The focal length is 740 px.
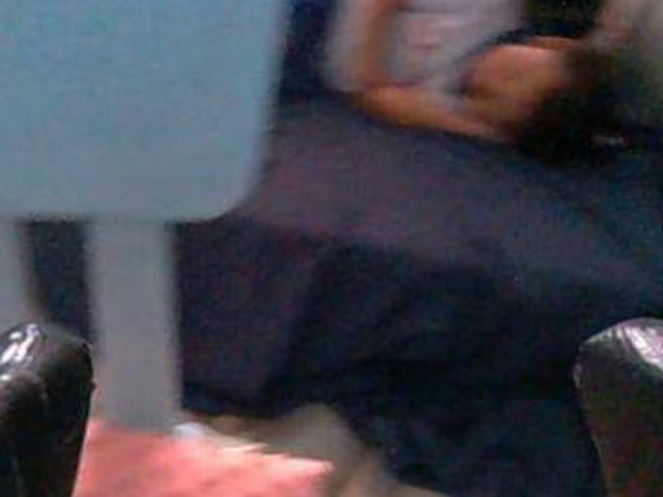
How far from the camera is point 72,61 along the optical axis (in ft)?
1.251

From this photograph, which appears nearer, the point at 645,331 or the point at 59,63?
the point at 645,331

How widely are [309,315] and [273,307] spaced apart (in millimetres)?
43

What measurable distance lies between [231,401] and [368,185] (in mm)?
307

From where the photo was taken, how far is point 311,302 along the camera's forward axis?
84.4 centimetres

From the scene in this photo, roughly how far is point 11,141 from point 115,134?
0.057 metres

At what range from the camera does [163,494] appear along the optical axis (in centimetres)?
37.7

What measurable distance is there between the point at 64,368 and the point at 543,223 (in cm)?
82.6

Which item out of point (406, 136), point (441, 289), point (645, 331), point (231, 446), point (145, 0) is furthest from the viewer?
point (406, 136)

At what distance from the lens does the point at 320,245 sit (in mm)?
833

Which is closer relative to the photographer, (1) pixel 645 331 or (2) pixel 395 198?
(1) pixel 645 331

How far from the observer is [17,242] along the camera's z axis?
43.1 centimetres

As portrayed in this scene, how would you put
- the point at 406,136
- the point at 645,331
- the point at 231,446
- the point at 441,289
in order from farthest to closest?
the point at 406,136, the point at 441,289, the point at 231,446, the point at 645,331

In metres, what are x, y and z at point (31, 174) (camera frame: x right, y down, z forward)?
(-0.167, -0.041, 0.406)

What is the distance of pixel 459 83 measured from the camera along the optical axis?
1053 mm

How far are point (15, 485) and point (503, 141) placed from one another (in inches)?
38.53

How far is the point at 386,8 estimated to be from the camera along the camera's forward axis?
1.075m

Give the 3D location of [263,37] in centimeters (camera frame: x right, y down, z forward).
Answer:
(-3.5, -10.7, 38.6)

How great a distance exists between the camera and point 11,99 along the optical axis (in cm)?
38.7

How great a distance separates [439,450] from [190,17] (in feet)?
2.003

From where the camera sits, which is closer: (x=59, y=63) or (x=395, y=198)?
(x=59, y=63)

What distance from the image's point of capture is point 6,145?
1.304ft

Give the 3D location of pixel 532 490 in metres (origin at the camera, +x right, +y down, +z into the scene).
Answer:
(0.220, 0.268, 0.815)
